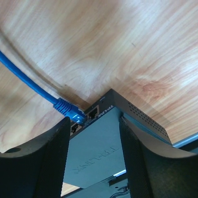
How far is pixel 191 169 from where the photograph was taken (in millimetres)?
42

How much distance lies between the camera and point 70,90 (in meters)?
0.16

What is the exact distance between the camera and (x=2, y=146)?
0.21 m

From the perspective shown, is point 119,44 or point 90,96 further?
point 90,96

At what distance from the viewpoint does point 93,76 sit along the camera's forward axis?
14.6 centimetres

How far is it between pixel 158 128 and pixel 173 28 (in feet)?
0.36

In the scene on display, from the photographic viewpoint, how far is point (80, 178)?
22.8 centimetres

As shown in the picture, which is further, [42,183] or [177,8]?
[177,8]

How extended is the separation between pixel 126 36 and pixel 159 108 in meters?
0.10

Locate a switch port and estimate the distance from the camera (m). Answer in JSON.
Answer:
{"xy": [93, 110], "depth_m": 0.160}

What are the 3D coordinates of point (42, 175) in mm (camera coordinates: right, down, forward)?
(-24, 33, 69)

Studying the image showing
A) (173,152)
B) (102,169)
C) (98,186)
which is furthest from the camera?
(98,186)

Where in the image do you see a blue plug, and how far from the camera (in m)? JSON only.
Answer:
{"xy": [69, 110], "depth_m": 0.151}

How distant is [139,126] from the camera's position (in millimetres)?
158

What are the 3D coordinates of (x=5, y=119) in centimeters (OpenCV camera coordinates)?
(-10.5, 2.3, 17.8)

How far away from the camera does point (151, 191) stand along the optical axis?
0.227ft

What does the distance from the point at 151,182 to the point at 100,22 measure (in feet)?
0.34

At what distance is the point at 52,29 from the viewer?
4.59 inches

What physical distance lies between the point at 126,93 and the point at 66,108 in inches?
2.40
